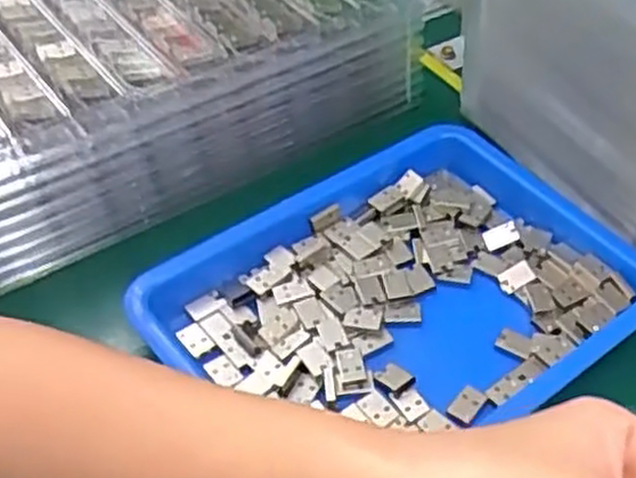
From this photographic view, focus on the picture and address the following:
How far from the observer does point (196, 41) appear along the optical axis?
472 millimetres

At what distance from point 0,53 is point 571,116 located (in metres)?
0.301

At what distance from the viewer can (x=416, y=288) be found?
1.342ft

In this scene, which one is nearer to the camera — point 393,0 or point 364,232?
point 364,232

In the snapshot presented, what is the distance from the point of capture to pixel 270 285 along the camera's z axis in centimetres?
41.2

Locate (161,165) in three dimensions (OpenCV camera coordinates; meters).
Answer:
(-0.081, -0.038, 0.452)

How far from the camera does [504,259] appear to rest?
41.6 cm

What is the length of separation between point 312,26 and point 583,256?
19.9cm

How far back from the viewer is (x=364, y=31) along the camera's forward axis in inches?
18.63

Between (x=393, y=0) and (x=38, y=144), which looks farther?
(x=393, y=0)

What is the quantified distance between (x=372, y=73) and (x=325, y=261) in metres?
0.130

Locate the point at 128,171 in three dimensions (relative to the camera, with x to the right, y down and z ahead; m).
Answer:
(-0.095, -0.034, 0.443)

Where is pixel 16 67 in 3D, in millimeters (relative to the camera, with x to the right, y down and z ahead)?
(-154, -88, 460)

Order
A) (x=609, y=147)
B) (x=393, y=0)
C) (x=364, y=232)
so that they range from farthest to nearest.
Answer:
(x=393, y=0), (x=364, y=232), (x=609, y=147)

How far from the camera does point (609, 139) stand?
1.252ft

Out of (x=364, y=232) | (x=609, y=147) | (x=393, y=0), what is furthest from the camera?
(x=393, y=0)

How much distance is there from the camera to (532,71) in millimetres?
408

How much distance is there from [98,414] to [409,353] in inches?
6.07

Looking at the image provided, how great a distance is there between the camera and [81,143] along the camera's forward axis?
417 millimetres

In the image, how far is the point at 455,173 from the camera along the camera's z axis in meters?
0.462

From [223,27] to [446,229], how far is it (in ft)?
0.571

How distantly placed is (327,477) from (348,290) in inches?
7.05

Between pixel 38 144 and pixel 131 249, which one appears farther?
pixel 131 249
